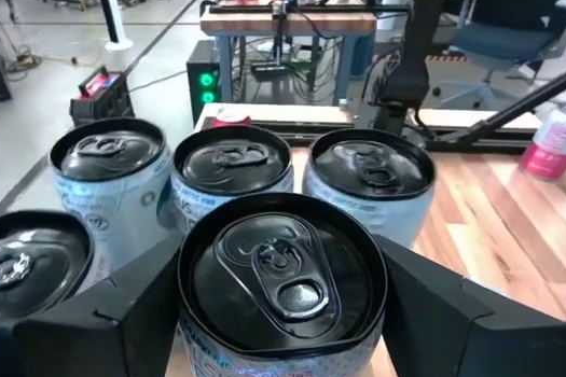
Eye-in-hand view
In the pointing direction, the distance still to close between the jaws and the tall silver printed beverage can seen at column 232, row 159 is 0.057 m.
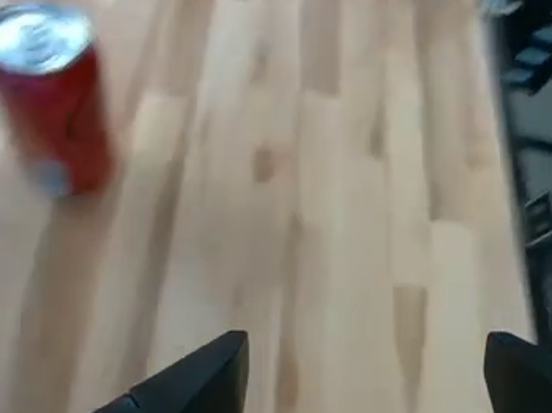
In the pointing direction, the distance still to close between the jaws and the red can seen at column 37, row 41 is 0.207 m.
